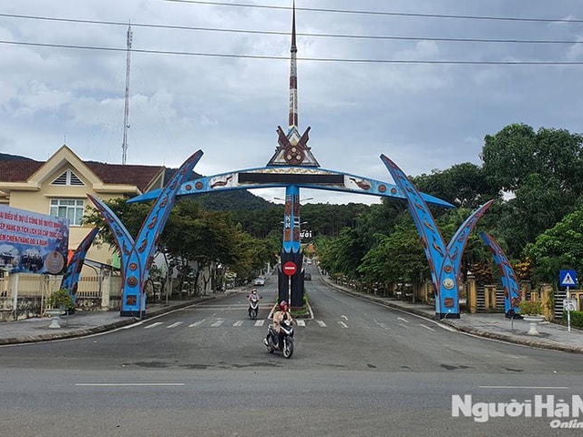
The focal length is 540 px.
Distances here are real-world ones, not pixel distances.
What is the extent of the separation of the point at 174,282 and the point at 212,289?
16.6m

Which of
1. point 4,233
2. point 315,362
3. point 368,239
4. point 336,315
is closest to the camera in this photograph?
point 315,362

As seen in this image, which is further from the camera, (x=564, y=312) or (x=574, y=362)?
(x=564, y=312)

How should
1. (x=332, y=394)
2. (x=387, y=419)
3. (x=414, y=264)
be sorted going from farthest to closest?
(x=414, y=264) → (x=332, y=394) → (x=387, y=419)

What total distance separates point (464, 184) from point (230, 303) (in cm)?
2606

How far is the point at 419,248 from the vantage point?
117 ft

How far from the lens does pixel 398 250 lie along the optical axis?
118 feet

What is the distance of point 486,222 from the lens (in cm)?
4215

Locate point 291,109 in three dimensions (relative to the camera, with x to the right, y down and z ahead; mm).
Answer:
(29, -5924, 29648)

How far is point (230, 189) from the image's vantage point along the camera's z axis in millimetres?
27424

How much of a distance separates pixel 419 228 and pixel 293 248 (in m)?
6.32

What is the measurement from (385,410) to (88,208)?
1271 inches

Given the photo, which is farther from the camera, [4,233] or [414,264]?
[414,264]

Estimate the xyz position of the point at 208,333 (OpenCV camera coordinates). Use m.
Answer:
(-2.79, 3.86, 18.32)

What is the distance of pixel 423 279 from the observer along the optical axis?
40.4 m

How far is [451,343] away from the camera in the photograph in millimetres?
16856

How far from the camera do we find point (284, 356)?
13.3 meters

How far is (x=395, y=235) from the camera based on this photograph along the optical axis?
38773 millimetres

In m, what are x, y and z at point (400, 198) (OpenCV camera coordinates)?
(5.50, -0.99, 27.41)

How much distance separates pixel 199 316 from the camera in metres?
26.6

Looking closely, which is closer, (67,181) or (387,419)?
(387,419)

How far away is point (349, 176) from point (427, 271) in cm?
1381

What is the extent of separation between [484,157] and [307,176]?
2255 cm
